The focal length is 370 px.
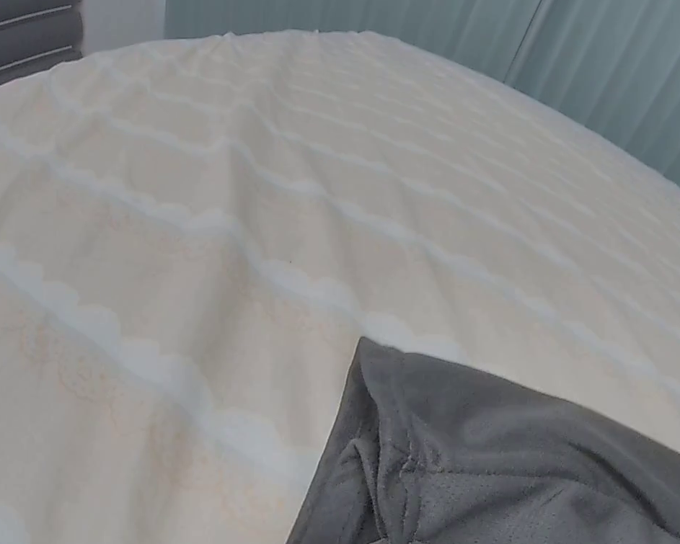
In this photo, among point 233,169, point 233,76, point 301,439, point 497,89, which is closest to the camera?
point 301,439

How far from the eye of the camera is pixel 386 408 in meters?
0.12

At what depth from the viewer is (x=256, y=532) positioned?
0.316 feet

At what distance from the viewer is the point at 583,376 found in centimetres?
17.4

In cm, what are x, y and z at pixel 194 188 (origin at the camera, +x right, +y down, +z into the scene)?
(-8.9, -5.3, 22.9)

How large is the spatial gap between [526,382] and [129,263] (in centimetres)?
20.0

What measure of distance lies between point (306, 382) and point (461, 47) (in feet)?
4.96

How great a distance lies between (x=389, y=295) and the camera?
0.19 metres

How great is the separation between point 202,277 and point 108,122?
23.0 centimetres

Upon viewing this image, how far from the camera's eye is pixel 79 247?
177mm

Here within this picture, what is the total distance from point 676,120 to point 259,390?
1625 mm

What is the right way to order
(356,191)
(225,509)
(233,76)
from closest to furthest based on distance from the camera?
(225,509), (356,191), (233,76)

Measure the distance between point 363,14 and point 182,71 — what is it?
127.0cm

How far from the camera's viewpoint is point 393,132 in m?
0.38

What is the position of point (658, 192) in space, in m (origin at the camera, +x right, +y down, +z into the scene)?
(0.672, -0.212, 0.645)

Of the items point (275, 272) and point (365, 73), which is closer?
point (275, 272)

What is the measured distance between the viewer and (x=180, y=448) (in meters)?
0.11

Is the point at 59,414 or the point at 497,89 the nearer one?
the point at 59,414

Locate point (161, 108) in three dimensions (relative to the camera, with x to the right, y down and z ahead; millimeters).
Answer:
(-166, -155, 334)

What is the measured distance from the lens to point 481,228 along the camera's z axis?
26.8 centimetres

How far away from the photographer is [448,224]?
25.8 cm

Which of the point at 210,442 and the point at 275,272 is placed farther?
the point at 275,272

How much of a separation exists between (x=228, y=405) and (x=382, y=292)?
9.5 centimetres
